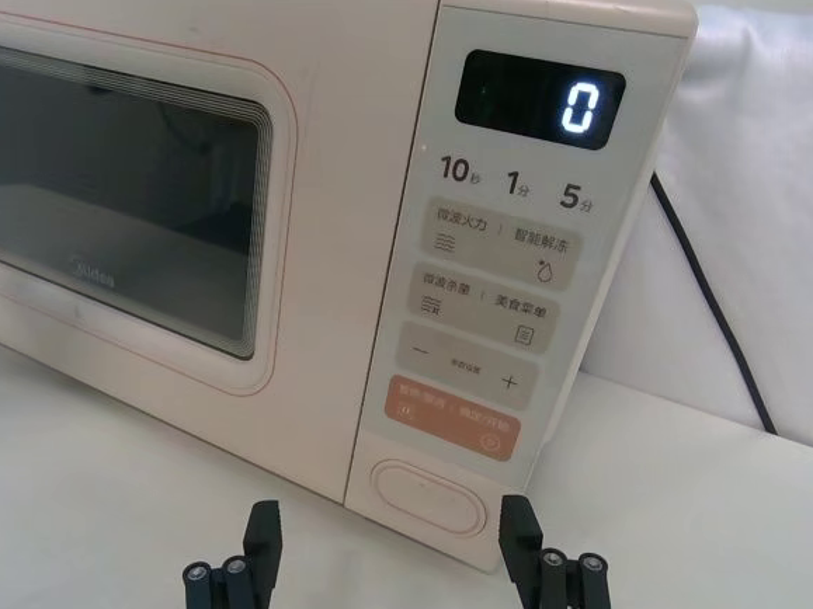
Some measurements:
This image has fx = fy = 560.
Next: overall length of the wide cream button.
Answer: 5.7 cm.
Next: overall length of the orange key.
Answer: 5.9 cm.
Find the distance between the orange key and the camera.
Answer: 24.0 cm.
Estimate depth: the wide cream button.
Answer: 26.3 cm.
